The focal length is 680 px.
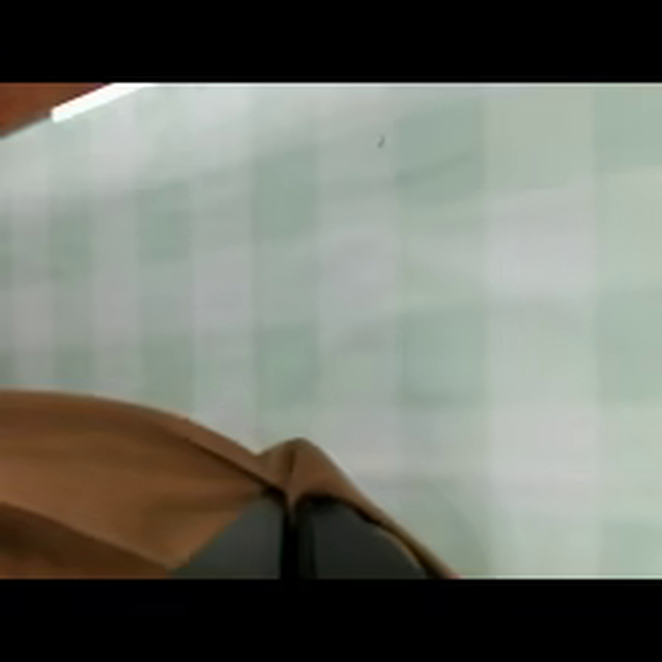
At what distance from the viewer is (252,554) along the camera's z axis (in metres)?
0.14

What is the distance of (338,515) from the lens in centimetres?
16.5

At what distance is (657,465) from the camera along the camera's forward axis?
0.23m

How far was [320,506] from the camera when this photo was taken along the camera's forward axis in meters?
0.17

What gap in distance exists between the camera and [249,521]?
6.26 inches
